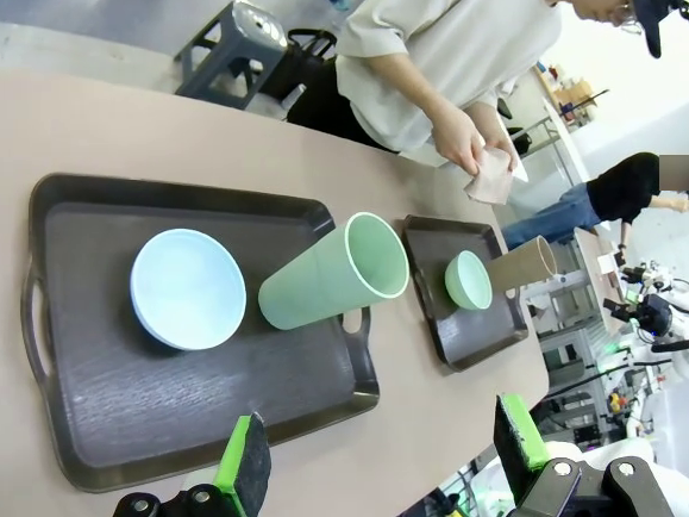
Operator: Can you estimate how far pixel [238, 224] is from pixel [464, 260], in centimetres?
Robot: about 45.3 centimetres
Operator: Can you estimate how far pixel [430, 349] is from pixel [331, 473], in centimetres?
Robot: about 35.2 centimetres
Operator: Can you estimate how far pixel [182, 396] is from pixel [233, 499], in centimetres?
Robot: about 34.6 centimetres
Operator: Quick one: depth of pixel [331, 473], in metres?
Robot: about 0.516 metres
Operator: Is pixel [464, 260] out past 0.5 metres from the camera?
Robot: yes
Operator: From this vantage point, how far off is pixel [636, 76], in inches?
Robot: about 122.4 inches
